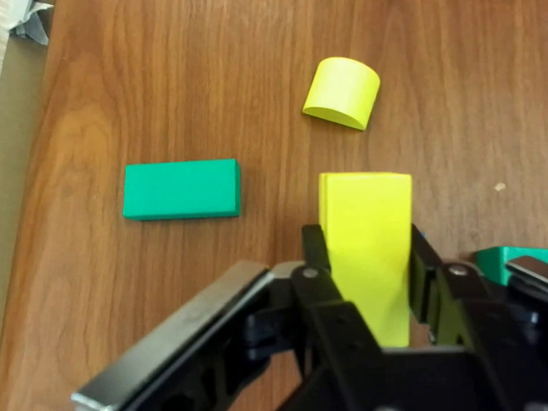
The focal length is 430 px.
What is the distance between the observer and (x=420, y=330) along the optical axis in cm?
21.0

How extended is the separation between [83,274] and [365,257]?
0.166 meters

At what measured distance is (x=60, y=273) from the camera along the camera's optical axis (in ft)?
0.801

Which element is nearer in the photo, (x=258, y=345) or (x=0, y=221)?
(x=258, y=345)

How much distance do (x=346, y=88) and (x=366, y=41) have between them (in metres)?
0.048

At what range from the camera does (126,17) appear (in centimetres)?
27.6

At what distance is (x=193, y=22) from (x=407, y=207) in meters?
0.190

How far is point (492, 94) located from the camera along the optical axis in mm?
233

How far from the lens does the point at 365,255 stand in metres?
0.151

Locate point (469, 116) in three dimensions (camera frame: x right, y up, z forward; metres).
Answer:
(0.108, 0.049, 0.232)

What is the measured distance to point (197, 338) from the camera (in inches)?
3.74

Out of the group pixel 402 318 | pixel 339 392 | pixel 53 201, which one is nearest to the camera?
pixel 339 392

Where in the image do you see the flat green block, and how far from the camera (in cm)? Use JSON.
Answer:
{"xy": [181, 190], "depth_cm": 22.1}

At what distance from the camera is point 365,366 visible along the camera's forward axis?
0.080 metres

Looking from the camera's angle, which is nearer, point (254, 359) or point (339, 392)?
point (339, 392)

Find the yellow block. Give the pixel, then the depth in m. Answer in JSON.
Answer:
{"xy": [368, 254], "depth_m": 0.151}

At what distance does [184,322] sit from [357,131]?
168 millimetres

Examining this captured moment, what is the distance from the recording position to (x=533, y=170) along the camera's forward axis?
221mm

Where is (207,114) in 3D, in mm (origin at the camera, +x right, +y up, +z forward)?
(-39, 54, 253)
